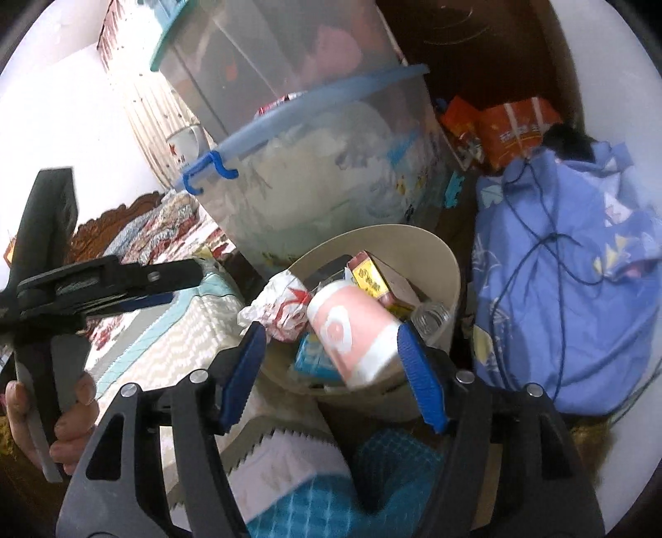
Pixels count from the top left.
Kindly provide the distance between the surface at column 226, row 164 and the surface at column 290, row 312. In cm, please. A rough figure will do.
23 cm
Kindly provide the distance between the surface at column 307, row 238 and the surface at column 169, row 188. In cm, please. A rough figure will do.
235 cm
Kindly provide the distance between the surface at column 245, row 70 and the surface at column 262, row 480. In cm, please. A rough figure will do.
49 cm
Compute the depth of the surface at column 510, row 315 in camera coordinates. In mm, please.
298 mm
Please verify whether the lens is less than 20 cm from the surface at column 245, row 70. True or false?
False
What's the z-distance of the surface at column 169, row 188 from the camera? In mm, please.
2044 mm
